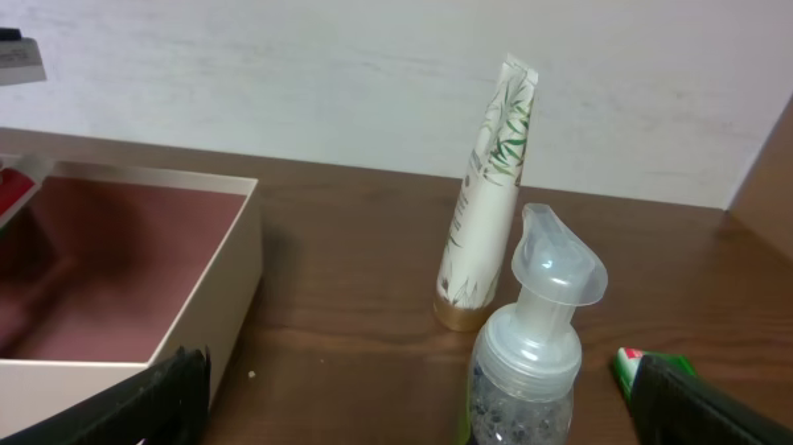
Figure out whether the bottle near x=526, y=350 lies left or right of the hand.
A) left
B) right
B) right

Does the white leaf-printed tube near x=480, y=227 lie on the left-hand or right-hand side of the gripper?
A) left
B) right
B) right

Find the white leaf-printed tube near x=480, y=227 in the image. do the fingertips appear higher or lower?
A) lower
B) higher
A) lower

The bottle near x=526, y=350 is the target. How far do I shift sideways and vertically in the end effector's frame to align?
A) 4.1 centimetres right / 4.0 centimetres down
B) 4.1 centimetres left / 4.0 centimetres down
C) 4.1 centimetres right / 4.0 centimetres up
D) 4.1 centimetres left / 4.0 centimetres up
A) 4.1 centimetres right / 4.0 centimetres down

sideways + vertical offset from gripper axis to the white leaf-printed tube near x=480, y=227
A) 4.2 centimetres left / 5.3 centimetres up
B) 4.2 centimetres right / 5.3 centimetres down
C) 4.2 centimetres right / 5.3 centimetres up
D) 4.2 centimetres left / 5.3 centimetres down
B) 4.2 centimetres right / 5.3 centimetres down

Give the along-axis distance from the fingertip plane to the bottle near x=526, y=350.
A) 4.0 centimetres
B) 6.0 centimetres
B) 6.0 centimetres

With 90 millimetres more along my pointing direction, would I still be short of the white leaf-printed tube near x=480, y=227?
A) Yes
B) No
A) Yes

